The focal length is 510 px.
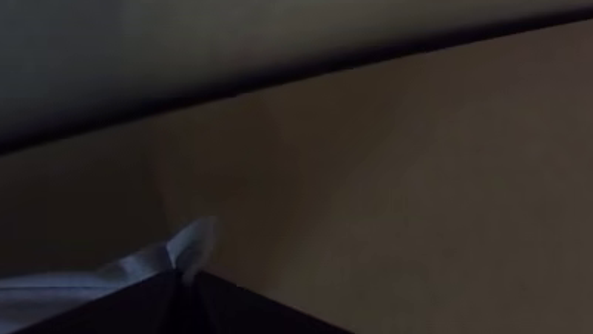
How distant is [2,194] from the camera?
203mm

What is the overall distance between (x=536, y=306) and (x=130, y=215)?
18.3cm

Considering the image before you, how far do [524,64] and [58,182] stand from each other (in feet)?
0.771

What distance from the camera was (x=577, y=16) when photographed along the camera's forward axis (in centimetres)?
26.9

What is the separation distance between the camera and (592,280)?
209 mm

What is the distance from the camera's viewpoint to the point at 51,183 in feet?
0.677

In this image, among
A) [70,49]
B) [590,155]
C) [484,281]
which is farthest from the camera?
[590,155]

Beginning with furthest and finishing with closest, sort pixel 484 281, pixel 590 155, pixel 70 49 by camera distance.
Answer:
pixel 590 155, pixel 484 281, pixel 70 49

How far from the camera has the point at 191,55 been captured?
21.4cm

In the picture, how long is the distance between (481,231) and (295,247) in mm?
83

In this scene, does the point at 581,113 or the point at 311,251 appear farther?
the point at 581,113

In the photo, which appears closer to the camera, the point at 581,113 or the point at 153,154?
the point at 153,154

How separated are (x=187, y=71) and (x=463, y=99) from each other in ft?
0.429

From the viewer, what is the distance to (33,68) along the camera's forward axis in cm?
18.7

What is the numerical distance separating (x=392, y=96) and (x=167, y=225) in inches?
4.55

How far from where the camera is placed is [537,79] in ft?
0.790

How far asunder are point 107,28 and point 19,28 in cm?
3.4

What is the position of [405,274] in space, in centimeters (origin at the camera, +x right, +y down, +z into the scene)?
(4.6, 4.4, 20.5)

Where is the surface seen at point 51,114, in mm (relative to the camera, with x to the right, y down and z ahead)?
(-115, -25, 220)

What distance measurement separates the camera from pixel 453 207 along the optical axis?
215 millimetres

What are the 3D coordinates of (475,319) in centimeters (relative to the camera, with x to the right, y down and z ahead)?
(7.8, 6.4, 20.0)

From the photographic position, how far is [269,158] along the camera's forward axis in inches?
8.55

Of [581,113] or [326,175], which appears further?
[581,113]
